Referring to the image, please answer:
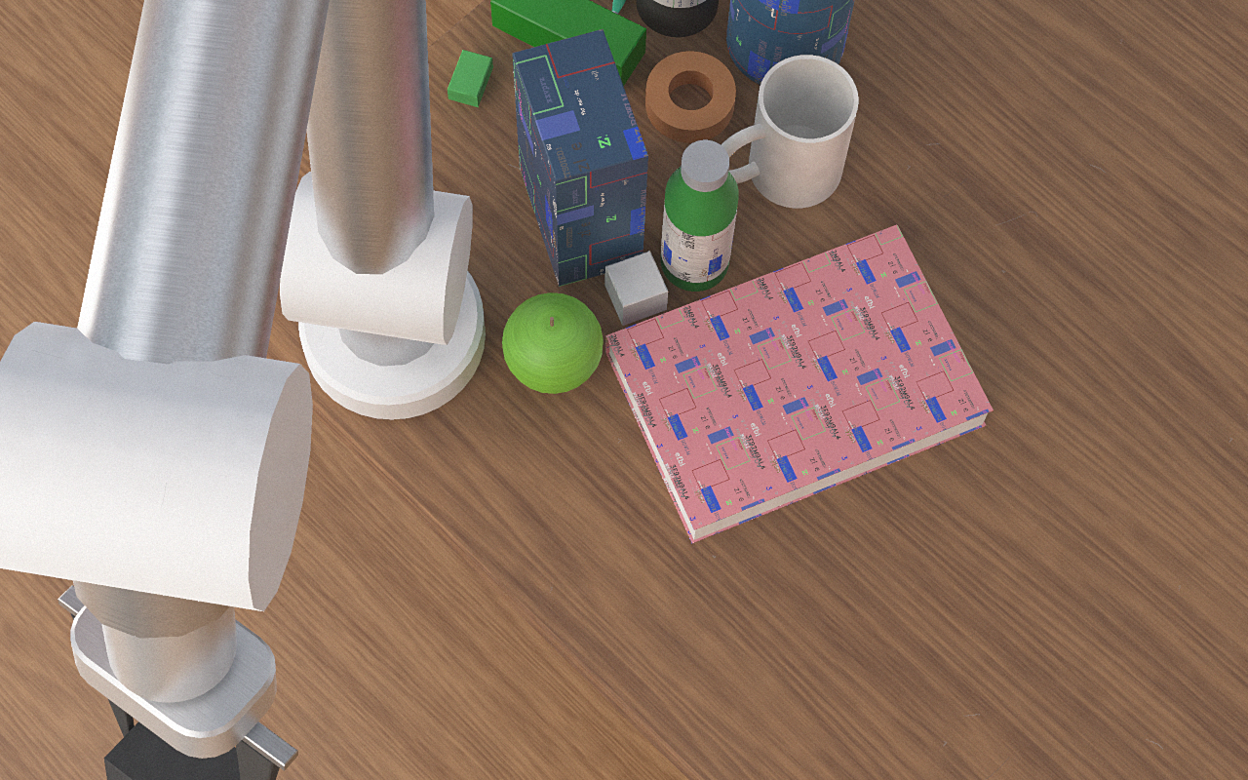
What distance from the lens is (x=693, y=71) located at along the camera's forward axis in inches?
60.12

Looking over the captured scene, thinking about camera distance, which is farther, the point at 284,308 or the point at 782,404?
the point at 782,404

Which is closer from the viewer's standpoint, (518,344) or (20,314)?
(518,344)

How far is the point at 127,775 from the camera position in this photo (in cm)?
102.7

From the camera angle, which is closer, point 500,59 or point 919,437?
point 919,437

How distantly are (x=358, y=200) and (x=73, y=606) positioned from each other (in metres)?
0.36

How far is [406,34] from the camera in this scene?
114.8 centimetres

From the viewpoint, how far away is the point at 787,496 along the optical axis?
4.641 feet

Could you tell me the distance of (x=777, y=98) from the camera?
148.3cm

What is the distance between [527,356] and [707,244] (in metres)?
0.14

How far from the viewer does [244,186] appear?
81.2 cm

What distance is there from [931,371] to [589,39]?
31.5 centimetres

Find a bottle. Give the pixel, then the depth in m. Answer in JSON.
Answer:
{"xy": [699, 218], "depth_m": 1.384}

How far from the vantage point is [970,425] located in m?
1.44

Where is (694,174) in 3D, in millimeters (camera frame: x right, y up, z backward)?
(44, 135, -1353)

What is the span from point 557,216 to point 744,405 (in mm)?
176

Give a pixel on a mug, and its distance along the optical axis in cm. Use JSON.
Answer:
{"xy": [803, 112], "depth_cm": 151.0}

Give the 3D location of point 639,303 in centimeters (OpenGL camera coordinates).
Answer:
(1.0, 5.8, -144.8)

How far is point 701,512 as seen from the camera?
4.574 feet
